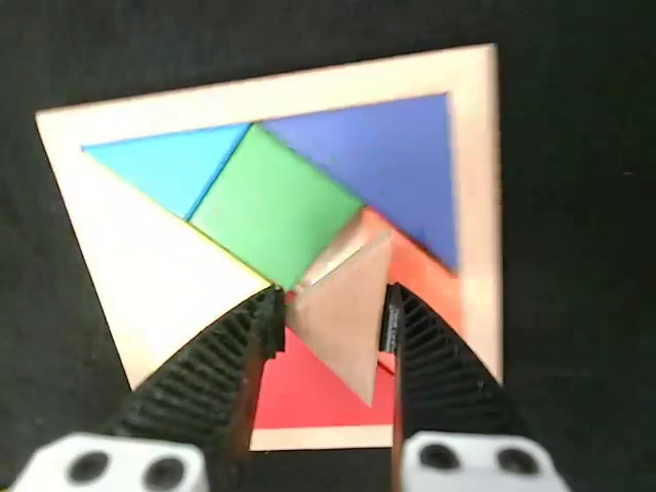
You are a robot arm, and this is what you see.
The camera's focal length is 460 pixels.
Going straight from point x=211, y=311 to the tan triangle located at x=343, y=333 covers 5.1 centimetres.
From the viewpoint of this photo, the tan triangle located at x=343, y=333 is 13.1 centimetres away.
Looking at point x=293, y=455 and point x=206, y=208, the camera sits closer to point x=206, y=208.
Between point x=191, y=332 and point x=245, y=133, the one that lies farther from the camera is point x=191, y=332.
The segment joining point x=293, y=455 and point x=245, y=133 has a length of 12.3 centimetres.
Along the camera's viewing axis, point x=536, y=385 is 15.7 centimetres out.
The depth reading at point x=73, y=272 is 15.7 centimetres.
